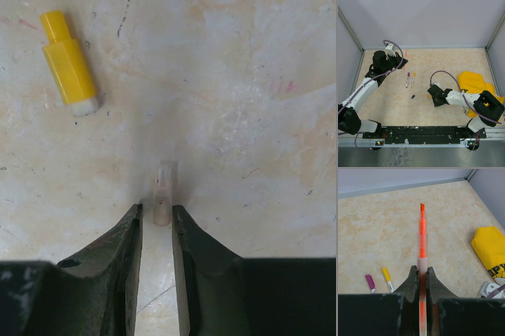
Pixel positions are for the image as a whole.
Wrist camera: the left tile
What is the fingertip distance to the loose yellow pen cap at (70, 65)? -> ~8.1cm
how far sideways is the pale translucent pink pen cap at (163, 192) from the tool tip -> Right: 0.3cm
